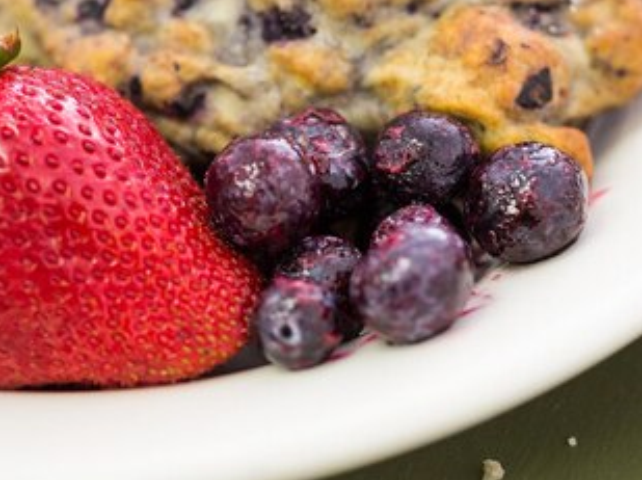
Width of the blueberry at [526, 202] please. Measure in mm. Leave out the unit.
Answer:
14
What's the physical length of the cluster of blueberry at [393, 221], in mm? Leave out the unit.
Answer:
41
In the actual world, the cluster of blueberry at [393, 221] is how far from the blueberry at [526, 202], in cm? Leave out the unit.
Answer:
1.6
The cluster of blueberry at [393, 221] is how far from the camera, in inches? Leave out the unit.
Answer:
13.3
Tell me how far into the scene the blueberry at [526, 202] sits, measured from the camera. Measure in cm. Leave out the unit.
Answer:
34.1
